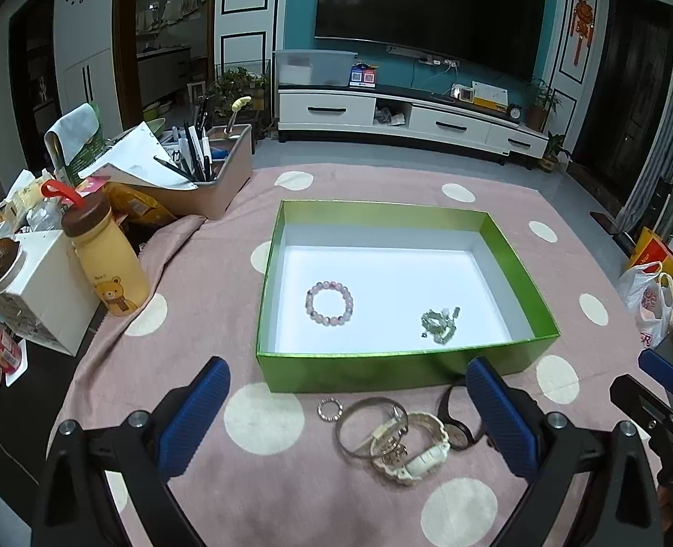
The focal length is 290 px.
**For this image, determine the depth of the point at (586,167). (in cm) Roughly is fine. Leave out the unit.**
195

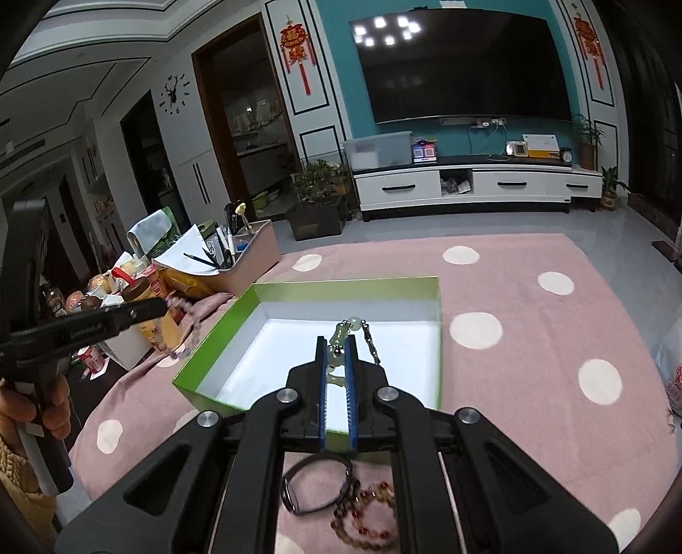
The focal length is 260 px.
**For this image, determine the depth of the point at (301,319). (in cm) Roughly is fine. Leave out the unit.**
41

